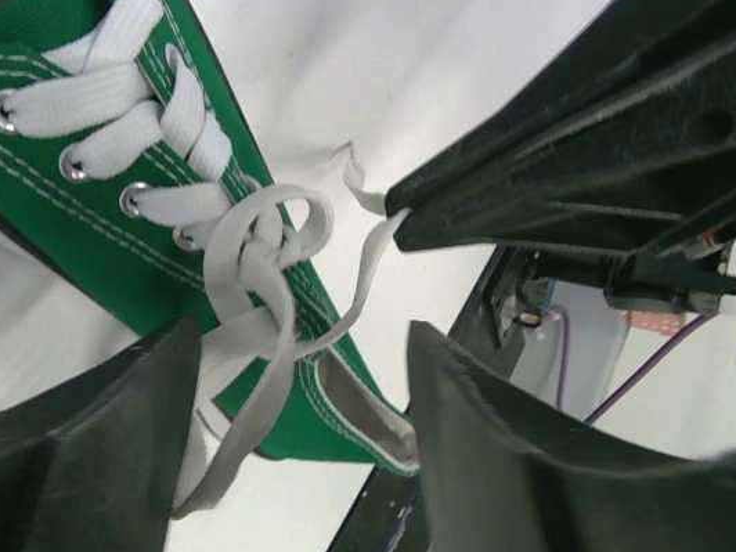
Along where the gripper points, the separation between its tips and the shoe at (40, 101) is 2 centimeters.
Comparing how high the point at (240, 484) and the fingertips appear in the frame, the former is lower.
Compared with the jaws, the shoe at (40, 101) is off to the left.
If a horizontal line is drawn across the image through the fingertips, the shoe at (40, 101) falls above it.
